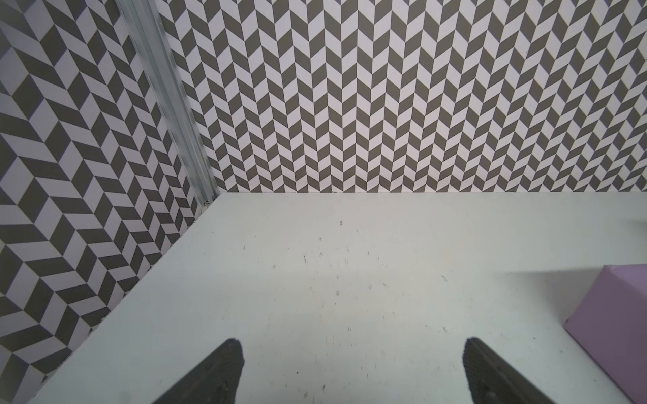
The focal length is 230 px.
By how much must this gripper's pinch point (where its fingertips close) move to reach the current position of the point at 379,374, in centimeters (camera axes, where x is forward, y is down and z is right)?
(10.1, 7.7, 3.1)

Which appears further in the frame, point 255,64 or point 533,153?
point 533,153

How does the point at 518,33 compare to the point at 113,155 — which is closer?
the point at 113,155

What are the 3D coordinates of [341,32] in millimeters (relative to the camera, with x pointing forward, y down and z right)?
(376, -285, -4)

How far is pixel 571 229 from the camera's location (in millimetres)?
362

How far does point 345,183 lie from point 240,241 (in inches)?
9.95

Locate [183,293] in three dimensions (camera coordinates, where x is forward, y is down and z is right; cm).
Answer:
(26.4, 8.5, -18.9)

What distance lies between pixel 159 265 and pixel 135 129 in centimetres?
18.7

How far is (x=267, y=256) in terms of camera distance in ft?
1.015

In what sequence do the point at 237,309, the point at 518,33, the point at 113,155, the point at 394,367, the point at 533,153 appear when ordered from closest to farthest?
the point at 394,367 < the point at 237,309 < the point at 113,155 < the point at 518,33 < the point at 533,153

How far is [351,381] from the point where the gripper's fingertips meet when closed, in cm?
12.5

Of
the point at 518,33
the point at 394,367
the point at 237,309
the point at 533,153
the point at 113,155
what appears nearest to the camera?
the point at 394,367

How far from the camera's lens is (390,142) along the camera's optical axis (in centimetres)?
46.4

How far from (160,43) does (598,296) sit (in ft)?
2.058

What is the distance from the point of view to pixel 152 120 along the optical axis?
1.143 ft

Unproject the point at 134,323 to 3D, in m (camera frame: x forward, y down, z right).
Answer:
(0.234, 0.105, -0.219)

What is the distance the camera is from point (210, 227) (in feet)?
1.209

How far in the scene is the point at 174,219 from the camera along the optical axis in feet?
1.293

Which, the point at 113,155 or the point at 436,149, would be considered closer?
the point at 113,155

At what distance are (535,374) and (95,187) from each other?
499mm

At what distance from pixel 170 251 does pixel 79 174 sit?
126 millimetres

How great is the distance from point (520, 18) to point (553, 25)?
0.187 ft

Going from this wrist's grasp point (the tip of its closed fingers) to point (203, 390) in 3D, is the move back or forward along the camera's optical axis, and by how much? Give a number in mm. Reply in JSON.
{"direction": "back", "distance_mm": 28}

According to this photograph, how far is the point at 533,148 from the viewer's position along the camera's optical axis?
0.460m

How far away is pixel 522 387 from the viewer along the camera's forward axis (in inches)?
2.61

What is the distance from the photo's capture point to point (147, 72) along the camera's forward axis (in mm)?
339

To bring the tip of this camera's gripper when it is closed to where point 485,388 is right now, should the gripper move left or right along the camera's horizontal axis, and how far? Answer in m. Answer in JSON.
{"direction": "right", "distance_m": 0.047}
